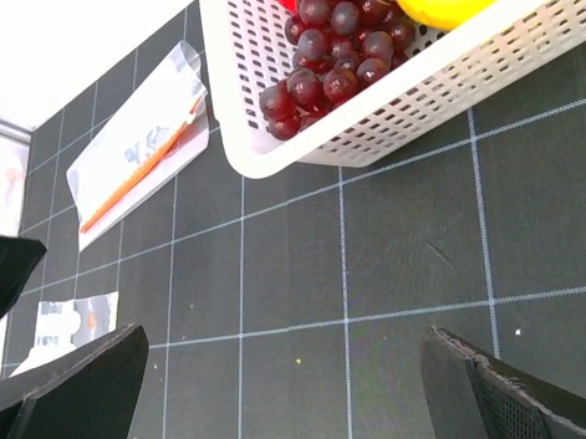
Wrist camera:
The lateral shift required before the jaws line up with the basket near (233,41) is 38 millimeters left.
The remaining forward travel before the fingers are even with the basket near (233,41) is 267 millimeters.
